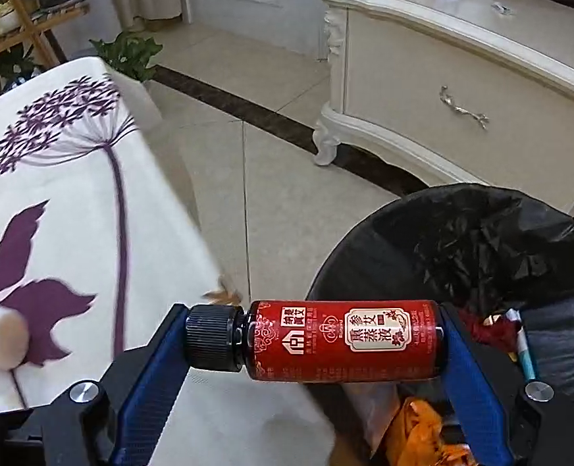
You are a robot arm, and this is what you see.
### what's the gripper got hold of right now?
a small bottle with a red label

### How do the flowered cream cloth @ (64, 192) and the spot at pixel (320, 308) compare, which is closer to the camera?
the spot at pixel (320, 308)

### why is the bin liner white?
The liner isn't white, it's black.

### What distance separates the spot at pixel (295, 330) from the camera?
10.2 cm

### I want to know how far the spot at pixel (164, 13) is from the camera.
179.0 cm

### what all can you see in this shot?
A small bottle in a gripper, a floral tablecloth, a bin with a black liner and some trash in it, a pale cabinet, a green plant and a tiled floor.

